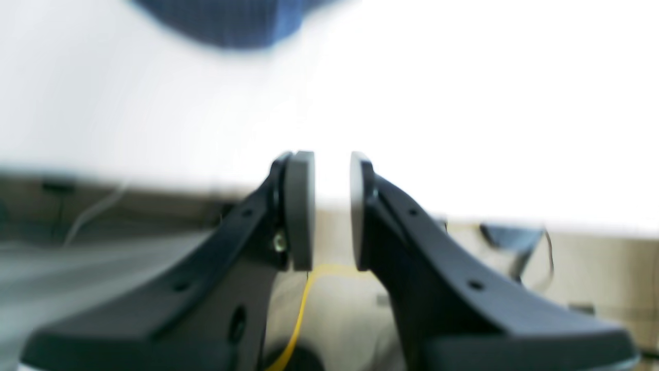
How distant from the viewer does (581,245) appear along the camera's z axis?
92.1 cm

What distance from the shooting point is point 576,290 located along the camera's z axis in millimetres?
904

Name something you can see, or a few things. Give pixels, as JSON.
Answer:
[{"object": "t-shirt", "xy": [232, 20]}, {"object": "yellow cord", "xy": [304, 304]}]

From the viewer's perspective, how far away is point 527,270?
35.28 inches

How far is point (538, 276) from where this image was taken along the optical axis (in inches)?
35.40

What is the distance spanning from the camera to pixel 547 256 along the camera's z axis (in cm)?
90.5

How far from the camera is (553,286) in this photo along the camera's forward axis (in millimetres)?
896

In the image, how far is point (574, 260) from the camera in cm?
91.3

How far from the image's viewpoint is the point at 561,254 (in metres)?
0.911
